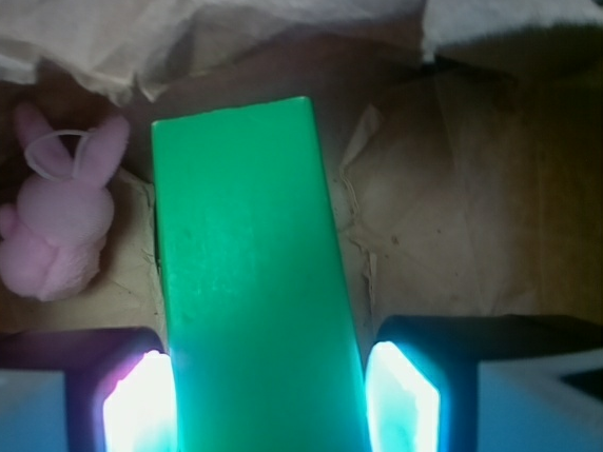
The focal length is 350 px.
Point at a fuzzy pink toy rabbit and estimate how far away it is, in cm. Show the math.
Pixel: (56, 218)
Opposite edges: (17, 196), (113, 214)
Size in pixels = √((113 − 17)² + (214 − 196)²) = 98 px
Physical size ≈ 3.8 cm
Depth = focal length × physical size / size in pixels = 350 × 3.8 / 98 = 13.6 cm
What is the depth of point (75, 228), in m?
0.139
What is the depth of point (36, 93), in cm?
11.9
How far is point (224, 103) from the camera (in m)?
0.163
